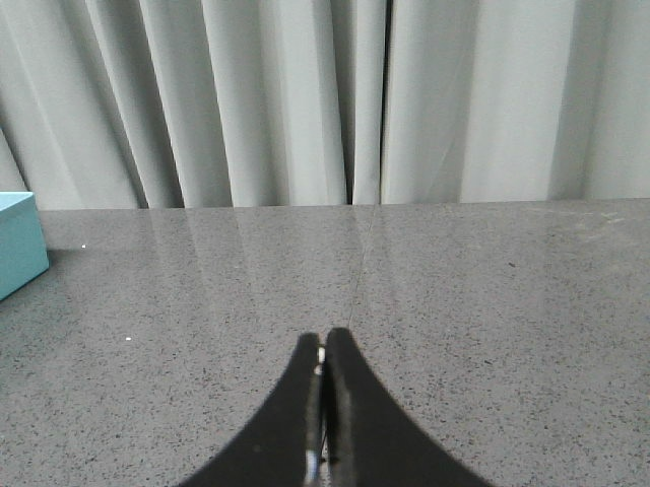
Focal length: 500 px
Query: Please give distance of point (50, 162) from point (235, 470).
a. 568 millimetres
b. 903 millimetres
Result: b.
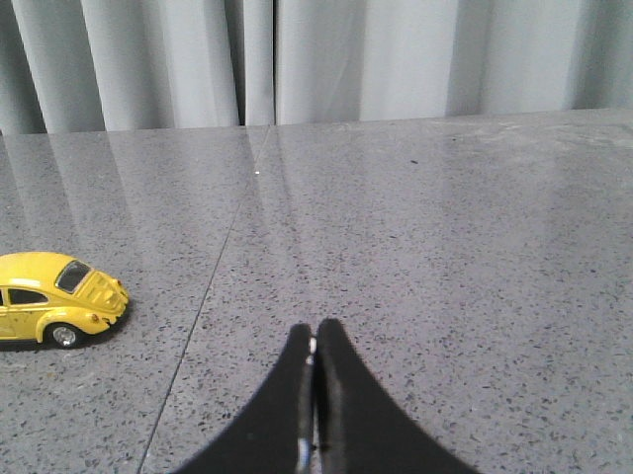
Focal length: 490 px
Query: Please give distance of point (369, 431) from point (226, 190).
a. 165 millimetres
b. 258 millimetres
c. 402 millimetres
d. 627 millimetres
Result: c.
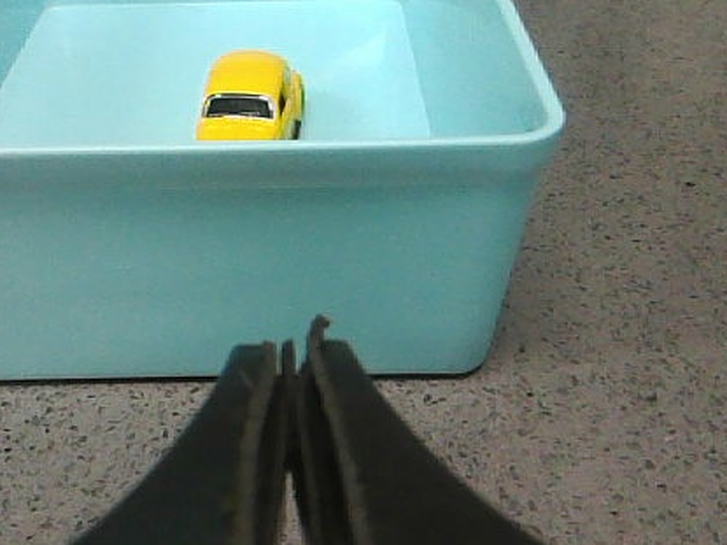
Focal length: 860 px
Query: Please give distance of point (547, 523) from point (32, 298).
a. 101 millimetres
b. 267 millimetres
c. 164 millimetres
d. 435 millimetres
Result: c.
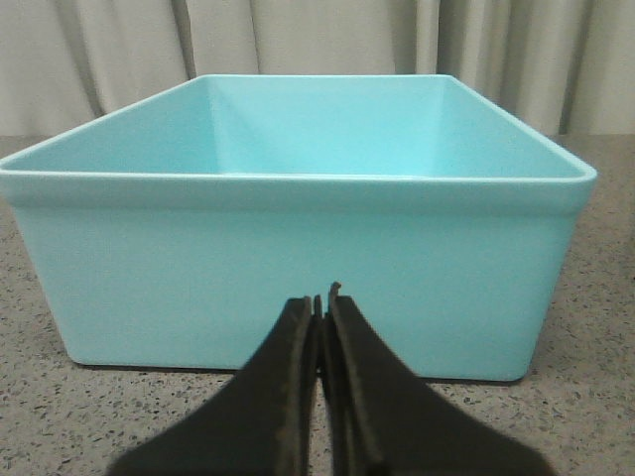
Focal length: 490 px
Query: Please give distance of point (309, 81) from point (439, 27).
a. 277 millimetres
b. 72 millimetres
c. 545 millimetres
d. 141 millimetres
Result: a.
